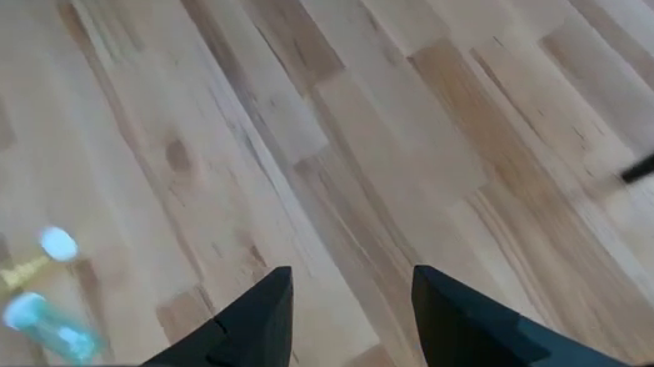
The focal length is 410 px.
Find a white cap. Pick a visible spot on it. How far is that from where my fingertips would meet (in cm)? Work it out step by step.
Where the fingertips would meet: pixel (360, 281), depth ≈ 10.9 cm
White cap: pixel (58, 244), depth ≈ 29.9 cm
Ahead = object depth - fingertip depth = 29.9 - 10.9 = 19.0 cm
Right of the fingertips ≈ -20.6 cm
Down from the fingertips ≈ 0.5 cm
Total distance = √(ahead² + right² + down²) = √(19.0² + (-20.6)² + 0.5²) = 28.0 cm
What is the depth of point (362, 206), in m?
0.30
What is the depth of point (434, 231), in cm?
29.0
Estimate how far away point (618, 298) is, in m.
0.27
